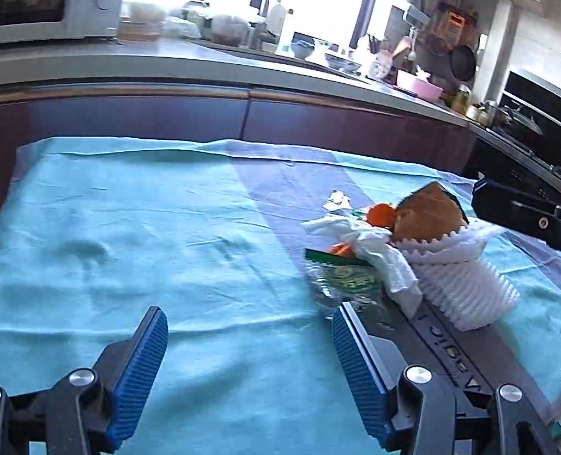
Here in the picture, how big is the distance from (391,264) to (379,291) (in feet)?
0.086

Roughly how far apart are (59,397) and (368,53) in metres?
1.843

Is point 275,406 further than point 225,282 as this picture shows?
No

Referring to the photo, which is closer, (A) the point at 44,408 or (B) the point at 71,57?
(A) the point at 44,408

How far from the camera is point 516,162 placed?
134.0 centimetres

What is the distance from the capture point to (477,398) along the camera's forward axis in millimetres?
76

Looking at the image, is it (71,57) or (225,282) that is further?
(71,57)

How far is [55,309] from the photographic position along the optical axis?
6.13 inches

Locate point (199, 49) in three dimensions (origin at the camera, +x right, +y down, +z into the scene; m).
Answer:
(-0.189, -0.432, 0.715)

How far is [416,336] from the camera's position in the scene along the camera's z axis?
22.8 cm

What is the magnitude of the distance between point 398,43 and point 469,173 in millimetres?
802

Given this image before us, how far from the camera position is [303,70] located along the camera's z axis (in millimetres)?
824

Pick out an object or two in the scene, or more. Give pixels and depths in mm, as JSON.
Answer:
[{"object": "green wrapper", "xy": [342, 279], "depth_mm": 238}, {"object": "pink bowl", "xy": [420, 87], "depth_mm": 1402}]

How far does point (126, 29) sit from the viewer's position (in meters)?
0.681

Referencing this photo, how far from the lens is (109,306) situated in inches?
6.84

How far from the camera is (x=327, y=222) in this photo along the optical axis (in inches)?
10.20

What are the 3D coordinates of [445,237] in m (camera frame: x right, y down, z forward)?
(0.129, 0.008, 0.239)

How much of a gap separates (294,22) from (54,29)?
1053 mm
